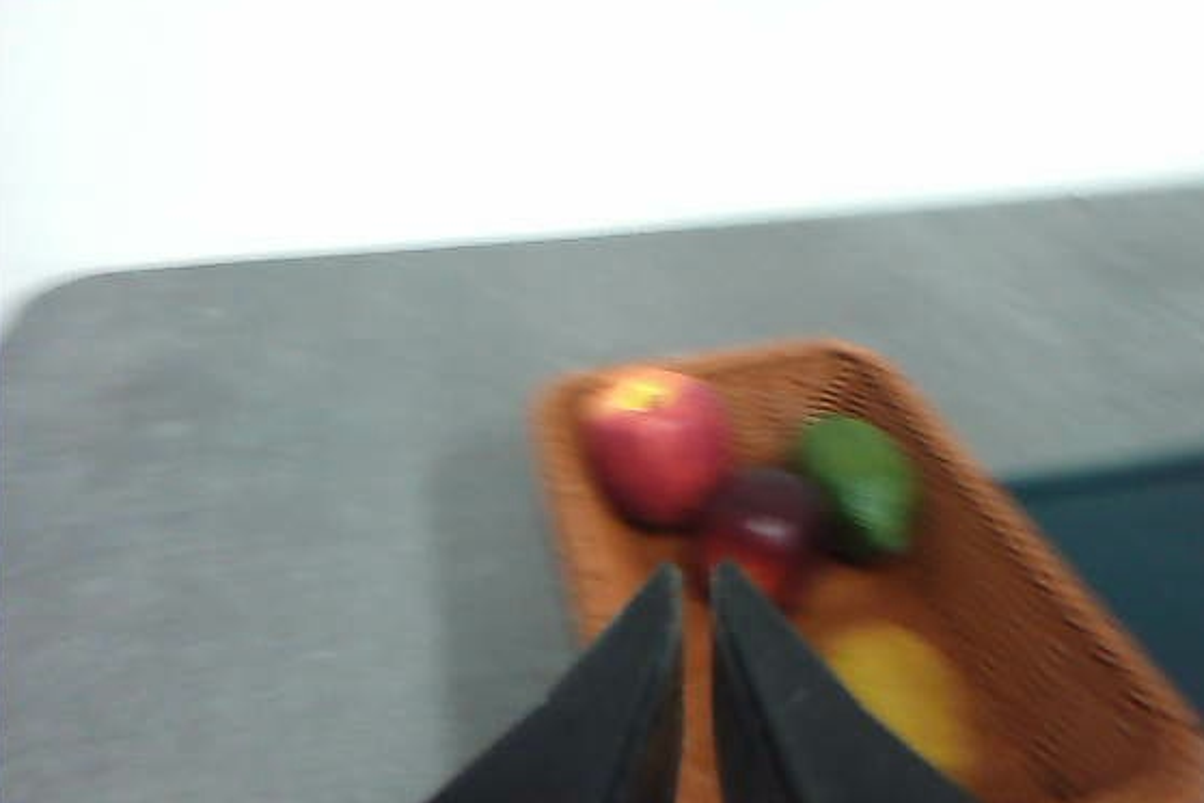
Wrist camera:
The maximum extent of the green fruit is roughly 2.9 inches.
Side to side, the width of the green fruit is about 1.6 inches.
